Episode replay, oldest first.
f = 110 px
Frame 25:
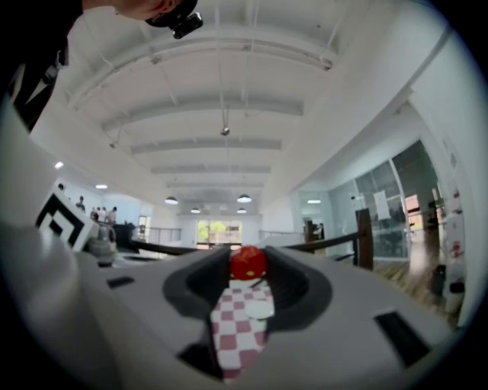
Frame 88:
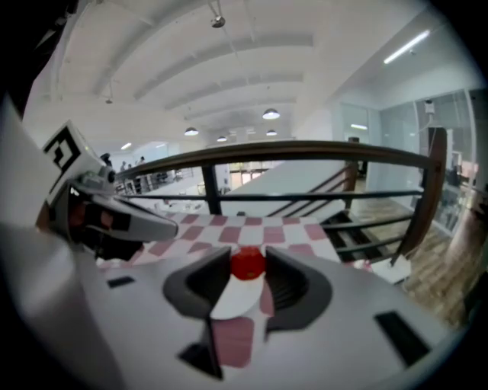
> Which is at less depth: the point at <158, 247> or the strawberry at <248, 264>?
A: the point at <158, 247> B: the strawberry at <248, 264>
B: the strawberry at <248, 264>
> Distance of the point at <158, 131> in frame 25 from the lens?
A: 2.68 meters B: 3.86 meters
A: 2.68 meters
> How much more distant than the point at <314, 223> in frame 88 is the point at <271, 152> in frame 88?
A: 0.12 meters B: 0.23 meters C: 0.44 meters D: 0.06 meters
D: 0.06 meters
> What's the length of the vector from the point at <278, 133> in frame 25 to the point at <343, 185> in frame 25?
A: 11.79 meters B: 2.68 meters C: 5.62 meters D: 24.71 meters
B: 2.68 meters
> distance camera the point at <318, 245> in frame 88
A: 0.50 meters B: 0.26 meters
B: 0.26 meters
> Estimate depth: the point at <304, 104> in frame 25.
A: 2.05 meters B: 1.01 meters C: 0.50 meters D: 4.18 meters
A: 2.05 meters
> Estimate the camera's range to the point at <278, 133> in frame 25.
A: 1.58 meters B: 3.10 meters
B: 3.10 meters
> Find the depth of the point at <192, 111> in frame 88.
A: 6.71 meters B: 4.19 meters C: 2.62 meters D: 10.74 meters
B: 4.19 meters
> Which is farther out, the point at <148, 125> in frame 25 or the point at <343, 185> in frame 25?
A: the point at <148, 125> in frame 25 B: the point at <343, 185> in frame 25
B: the point at <343, 185> in frame 25
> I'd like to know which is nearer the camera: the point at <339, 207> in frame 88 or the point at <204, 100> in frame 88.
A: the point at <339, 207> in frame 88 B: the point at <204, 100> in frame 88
A: the point at <339, 207> in frame 88
